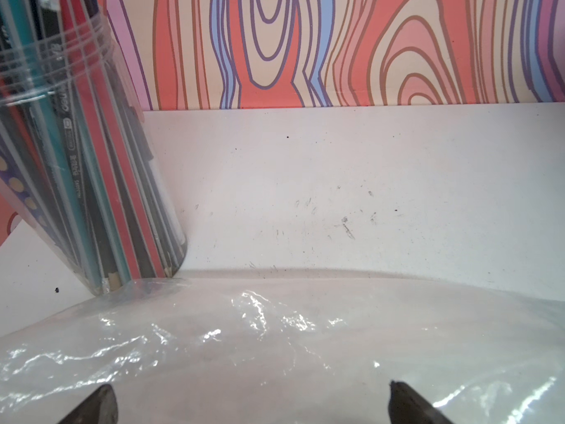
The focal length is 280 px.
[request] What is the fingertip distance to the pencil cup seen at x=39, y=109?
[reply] roughly 5.2 inches
